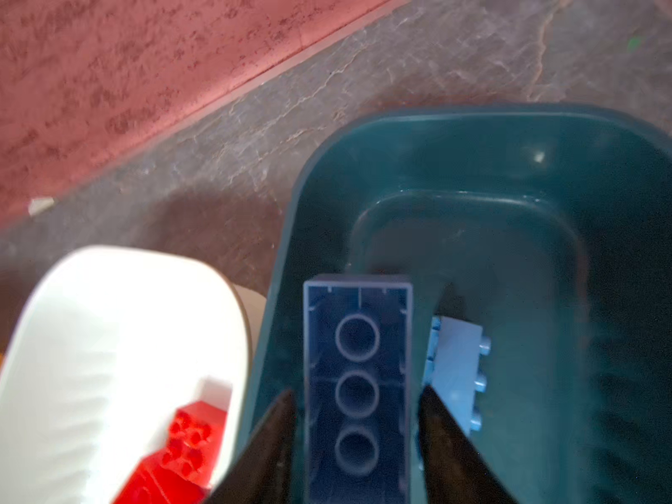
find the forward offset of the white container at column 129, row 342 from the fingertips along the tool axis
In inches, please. 4.1 in from the fingertips.
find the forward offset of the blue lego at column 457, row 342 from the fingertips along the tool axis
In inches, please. 1.5 in from the fingertips.
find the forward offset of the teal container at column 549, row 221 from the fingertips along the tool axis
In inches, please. 3.4 in from the fingertips.
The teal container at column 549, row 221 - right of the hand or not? Yes.
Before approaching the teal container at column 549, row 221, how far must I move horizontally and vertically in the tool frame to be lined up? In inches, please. The alignment correction needed for the teal container at column 549, row 221 in the tool frame is 4.4 in to the right and 1.0 in up.
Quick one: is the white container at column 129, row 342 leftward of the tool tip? Yes.
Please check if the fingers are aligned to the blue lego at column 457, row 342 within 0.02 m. No.
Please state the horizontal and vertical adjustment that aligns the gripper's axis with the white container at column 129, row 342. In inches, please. The gripper should go 6.8 in to the left and 2.9 in down.
